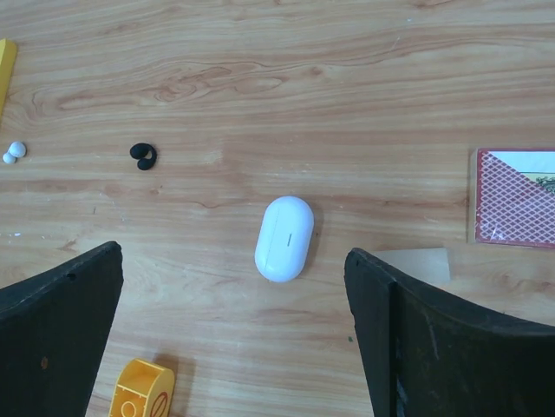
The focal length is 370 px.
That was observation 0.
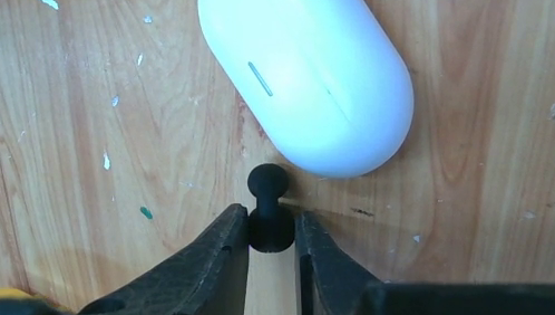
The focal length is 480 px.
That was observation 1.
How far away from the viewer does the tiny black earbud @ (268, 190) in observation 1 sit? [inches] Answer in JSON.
{"answer_in": 5.7}

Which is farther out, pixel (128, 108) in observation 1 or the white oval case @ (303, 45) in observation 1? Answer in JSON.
{"answer": "pixel (128, 108) in observation 1"}

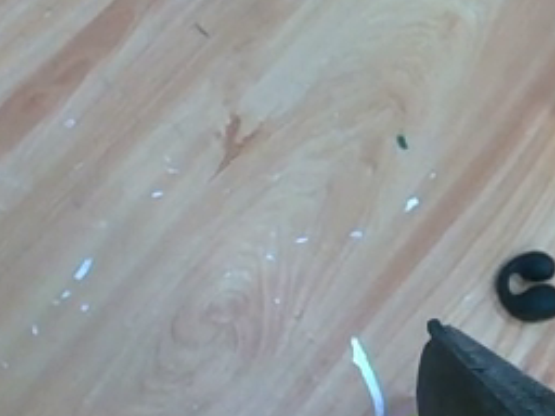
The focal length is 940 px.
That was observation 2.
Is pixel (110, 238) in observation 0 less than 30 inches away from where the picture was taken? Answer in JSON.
{"answer": true}

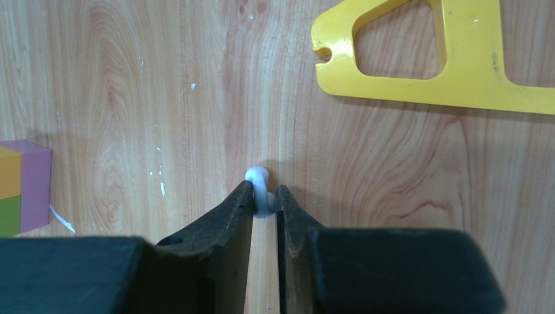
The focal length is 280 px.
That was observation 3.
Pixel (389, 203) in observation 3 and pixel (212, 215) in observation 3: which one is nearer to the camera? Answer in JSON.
{"answer": "pixel (212, 215) in observation 3"}

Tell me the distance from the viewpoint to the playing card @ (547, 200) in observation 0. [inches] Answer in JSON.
{"answer_in": 9.8}

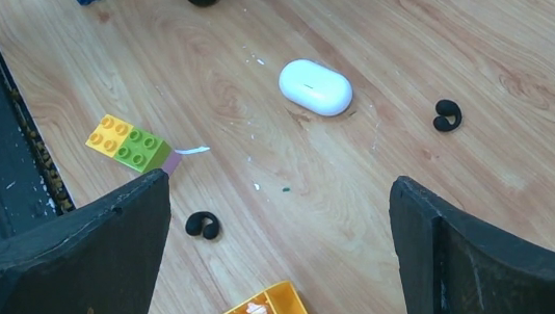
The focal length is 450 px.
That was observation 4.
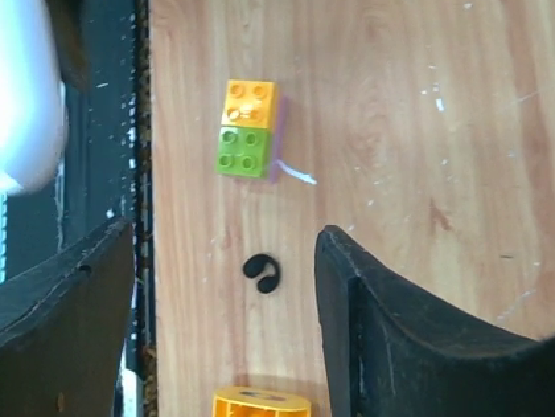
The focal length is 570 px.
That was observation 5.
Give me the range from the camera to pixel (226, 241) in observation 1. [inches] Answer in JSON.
{"answer_in": 4.6}

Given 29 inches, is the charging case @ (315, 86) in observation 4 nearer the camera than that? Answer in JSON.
{"answer": true}

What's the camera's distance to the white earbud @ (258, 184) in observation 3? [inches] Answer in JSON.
{"answer_in": 5.7}

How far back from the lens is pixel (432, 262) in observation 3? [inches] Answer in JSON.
{"answer_in": 1.3}

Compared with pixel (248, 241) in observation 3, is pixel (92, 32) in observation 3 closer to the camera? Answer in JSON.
{"answer": false}

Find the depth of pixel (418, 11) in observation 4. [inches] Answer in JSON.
{"answer_in": 16.2}

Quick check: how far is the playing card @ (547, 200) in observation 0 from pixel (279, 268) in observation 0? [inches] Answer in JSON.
{"answer_in": 7.1}

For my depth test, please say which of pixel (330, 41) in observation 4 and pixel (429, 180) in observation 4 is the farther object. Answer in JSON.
{"answer": "pixel (330, 41) in observation 4"}

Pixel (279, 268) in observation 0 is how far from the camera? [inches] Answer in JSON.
{"answer_in": 11.1}

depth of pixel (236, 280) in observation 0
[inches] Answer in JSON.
{"answer_in": 12.3}

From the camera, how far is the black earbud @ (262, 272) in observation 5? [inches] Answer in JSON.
{"answer_in": 15.7}

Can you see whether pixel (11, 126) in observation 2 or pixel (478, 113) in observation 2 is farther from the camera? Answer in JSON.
{"answer": "pixel (478, 113) in observation 2"}

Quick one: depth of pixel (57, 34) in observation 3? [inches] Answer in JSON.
{"answer_in": 7.7}

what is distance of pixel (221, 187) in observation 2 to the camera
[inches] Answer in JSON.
{"answer_in": 13.4}

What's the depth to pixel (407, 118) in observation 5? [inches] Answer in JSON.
{"answer_in": 15.1}

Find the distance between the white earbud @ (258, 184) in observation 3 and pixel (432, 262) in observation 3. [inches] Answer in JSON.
{"answer_in": 4.6}

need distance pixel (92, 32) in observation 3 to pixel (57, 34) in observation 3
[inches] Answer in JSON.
{"answer_in": 1.3}

